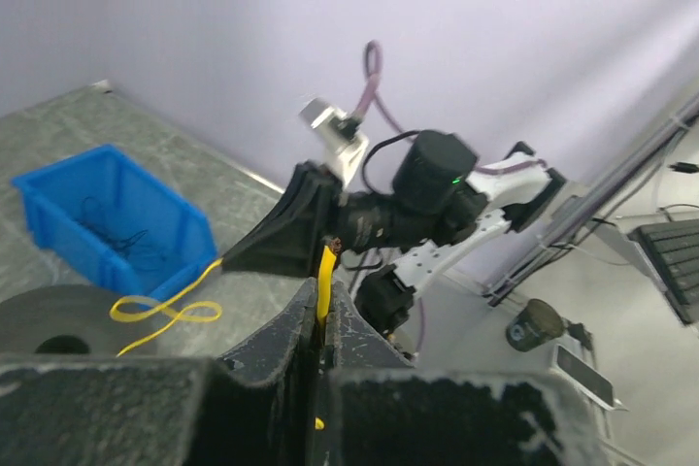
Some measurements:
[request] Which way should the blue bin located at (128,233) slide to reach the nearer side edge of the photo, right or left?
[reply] left
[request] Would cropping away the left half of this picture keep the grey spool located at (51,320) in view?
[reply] no
